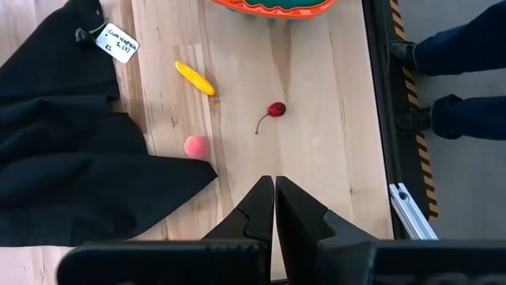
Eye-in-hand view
A card covers exactly one half of the image, left or right. Which half must it be if the part of the limp black cloth at (88,191) is hidden? Left.
In the picture, is moving to the limp black cloth at (88,191) from the centre a move towards or away from the right edge? Away from.
